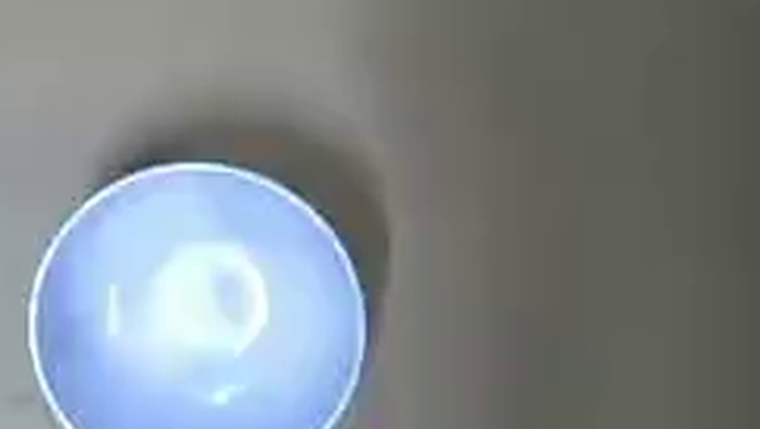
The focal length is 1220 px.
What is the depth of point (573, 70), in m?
0.511
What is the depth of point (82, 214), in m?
0.494
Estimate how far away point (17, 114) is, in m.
0.521
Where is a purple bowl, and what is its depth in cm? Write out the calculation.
Pixel: (195, 330)
Opposite edges: (29, 328), (367, 328)
Size in pixels = 367 - 29 = 338 px
Physical size: about 14.0 cm
Distance from the camera = focal length * physical size / size in pixels = 1220 * 14.0 / 338 = 50.5 cm
